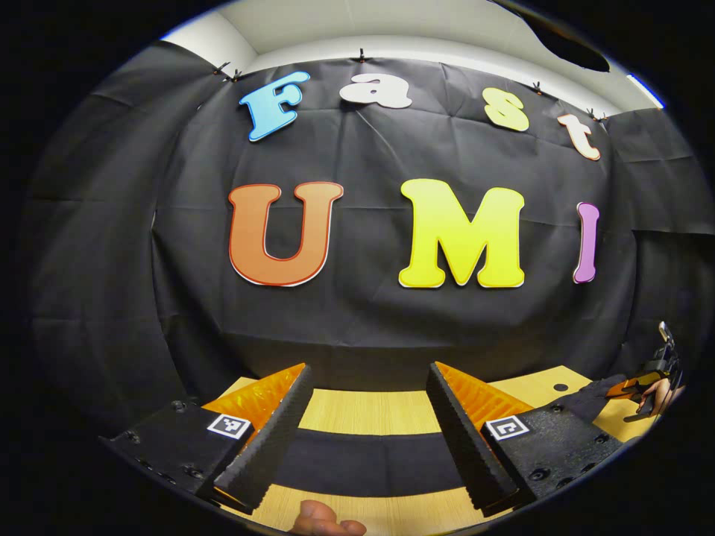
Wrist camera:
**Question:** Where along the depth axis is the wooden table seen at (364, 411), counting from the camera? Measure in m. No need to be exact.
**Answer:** 0.53 metres

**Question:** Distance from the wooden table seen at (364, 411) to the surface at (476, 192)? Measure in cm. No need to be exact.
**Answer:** 74 centimetres

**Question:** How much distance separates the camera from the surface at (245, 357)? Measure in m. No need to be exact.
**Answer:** 0.59 metres

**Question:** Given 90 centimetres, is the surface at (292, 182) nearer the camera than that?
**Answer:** Yep

